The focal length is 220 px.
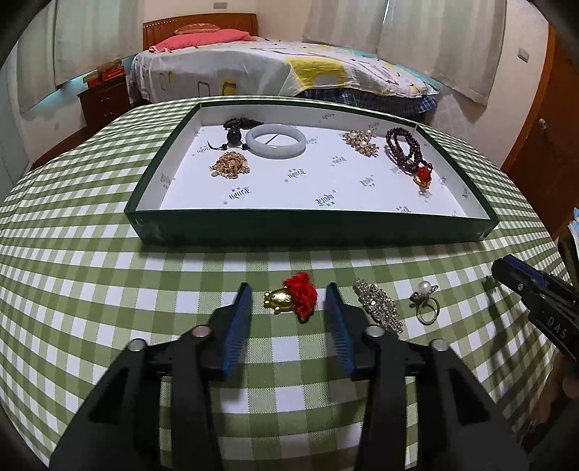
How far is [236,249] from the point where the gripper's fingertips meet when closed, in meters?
0.047

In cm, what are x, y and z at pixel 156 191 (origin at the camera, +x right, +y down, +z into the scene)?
(-10.9, -3.5, 15.6)

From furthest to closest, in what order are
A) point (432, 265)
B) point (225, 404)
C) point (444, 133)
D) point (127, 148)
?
point (444, 133) → point (127, 148) → point (432, 265) → point (225, 404)

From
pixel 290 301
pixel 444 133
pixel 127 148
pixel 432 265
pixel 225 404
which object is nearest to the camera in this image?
pixel 225 404

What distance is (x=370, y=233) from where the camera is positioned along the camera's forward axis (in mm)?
148

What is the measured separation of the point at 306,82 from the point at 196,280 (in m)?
0.529

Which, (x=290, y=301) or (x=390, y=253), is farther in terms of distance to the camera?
(x=390, y=253)

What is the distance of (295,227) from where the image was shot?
13.7 cm

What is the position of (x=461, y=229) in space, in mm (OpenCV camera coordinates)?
(153, -4, 155)

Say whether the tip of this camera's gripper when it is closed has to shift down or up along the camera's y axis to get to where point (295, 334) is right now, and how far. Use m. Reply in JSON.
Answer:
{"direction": "down", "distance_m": 0.021}

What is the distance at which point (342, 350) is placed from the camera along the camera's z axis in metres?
0.075

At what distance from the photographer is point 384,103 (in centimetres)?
77.5

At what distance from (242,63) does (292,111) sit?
39.6 centimetres

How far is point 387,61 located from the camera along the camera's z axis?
1.215 metres

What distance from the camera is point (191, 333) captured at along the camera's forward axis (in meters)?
0.067

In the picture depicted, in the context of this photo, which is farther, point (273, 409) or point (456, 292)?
point (456, 292)

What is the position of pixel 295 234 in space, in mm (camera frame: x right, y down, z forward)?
(4, 0, 143)

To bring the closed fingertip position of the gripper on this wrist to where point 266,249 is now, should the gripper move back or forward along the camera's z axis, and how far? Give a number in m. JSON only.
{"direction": "forward", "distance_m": 0.021}

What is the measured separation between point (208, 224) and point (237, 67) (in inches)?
23.68

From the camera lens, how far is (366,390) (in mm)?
96

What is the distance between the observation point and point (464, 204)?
207mm

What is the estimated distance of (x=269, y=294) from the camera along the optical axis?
129 mm

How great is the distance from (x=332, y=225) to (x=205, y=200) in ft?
0.343

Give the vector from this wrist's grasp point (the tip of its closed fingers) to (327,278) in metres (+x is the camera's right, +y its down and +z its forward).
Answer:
(0.025, -0.006, 0.010)

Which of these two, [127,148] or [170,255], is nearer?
[170,255]

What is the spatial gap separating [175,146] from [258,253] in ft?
0.469

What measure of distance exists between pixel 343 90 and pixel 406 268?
605 millimetres
